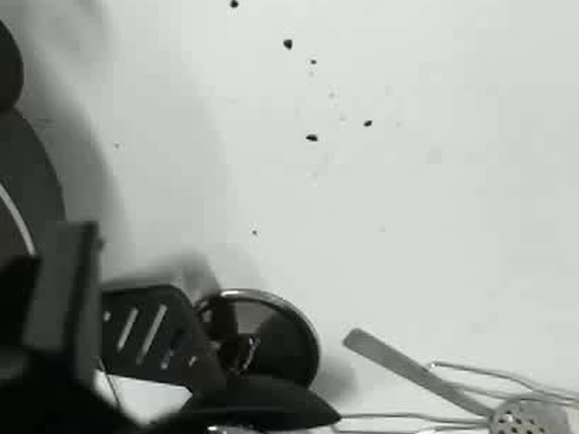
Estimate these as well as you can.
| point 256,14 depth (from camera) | 594 mm |
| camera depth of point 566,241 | 651 mm |
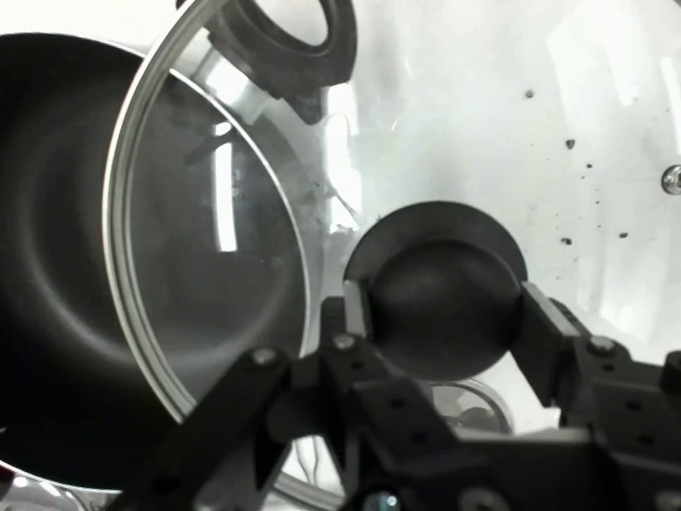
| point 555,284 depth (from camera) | 339 mm |
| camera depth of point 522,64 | 305 mm |
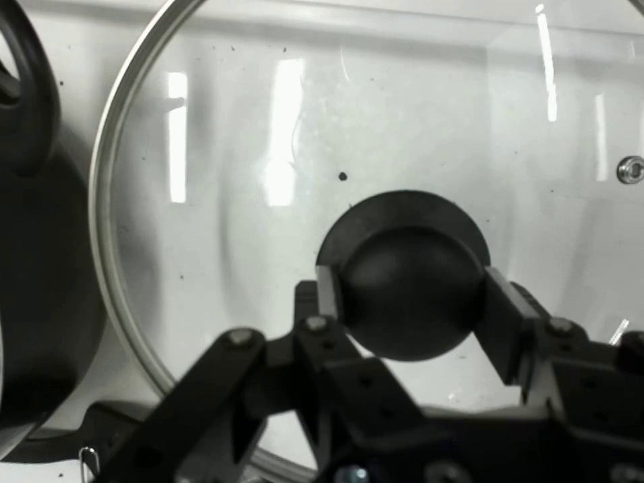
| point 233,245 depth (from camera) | 289 mm |
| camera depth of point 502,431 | 93 mm |
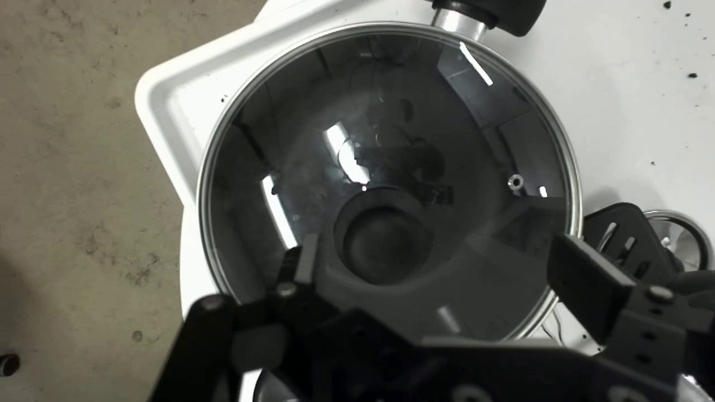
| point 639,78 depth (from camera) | 338 mm |
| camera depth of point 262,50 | 346 mm |
